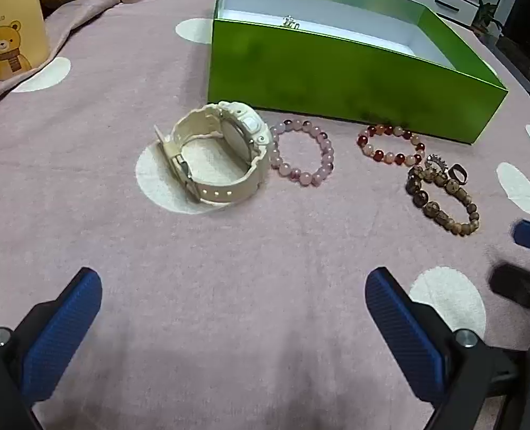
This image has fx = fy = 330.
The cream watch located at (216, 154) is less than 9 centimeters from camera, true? no
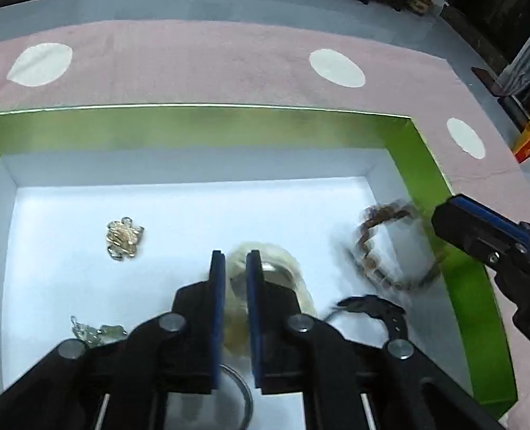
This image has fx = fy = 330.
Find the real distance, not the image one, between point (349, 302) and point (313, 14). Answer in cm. 157.1 centimeters
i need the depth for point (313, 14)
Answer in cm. 136.6 centimeters
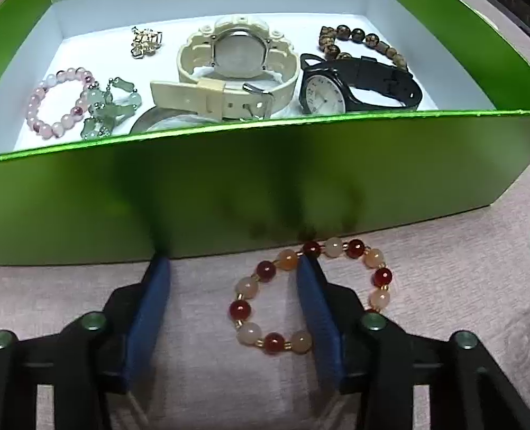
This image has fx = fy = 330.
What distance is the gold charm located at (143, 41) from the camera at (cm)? 18.6 centimeters
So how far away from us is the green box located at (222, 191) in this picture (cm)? 8.8 centimeters
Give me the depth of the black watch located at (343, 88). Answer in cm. 14.2 centimeters
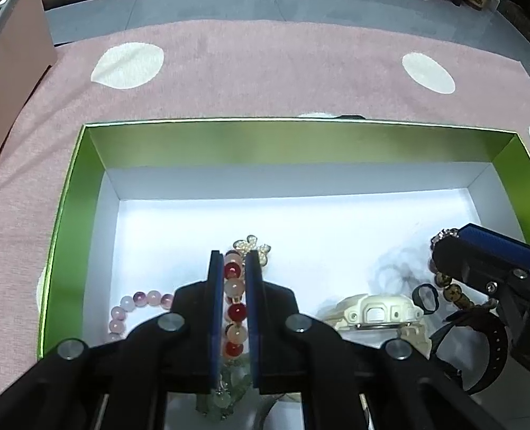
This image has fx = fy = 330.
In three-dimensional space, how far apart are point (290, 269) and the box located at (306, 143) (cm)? 7.3 centimeters
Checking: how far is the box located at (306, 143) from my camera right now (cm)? 16.2 centimeters
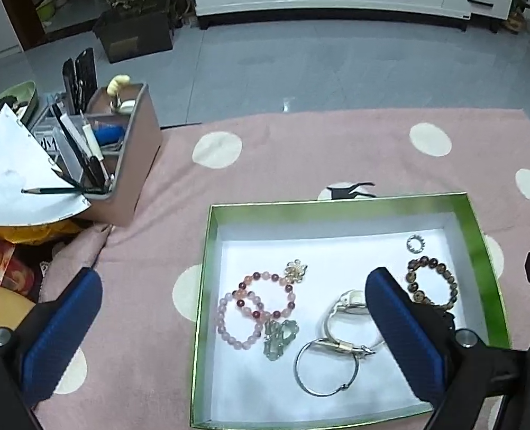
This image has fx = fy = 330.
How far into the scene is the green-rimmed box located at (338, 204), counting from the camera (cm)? 30.7 centimeters
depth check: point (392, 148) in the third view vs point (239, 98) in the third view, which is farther point (239, 98) in the third view
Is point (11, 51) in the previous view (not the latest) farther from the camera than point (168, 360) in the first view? yes
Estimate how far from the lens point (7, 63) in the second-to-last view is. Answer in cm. 17.7 centimeters
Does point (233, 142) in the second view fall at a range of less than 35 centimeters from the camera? yes
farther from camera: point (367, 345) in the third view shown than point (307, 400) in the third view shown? no
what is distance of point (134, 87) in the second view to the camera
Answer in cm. 24.8 centimeters
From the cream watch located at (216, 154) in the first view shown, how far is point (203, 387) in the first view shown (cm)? 14.6 centimeters
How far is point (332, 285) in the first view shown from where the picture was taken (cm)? 17.8 centimeters
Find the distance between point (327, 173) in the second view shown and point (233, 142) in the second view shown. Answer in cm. 8.8 centimeters
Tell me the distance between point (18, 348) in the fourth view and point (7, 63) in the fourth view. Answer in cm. 21.6 centimeters
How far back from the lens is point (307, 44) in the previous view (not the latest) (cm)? 29.4 centimeters
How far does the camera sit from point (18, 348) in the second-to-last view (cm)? 14.0 centimeters
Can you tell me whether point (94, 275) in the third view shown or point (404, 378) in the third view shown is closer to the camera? point (404, 378) in the third view shown
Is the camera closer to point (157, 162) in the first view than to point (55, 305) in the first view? no
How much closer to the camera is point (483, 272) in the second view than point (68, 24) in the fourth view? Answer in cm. 80.8 centimeters
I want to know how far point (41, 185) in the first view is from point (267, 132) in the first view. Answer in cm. 14.8 centimeters
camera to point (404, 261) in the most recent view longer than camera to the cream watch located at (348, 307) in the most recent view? yes
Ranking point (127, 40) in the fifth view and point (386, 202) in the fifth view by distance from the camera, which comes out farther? point (127, 40) in the fifth view
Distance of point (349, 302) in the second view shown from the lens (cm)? 19.5 centimeters
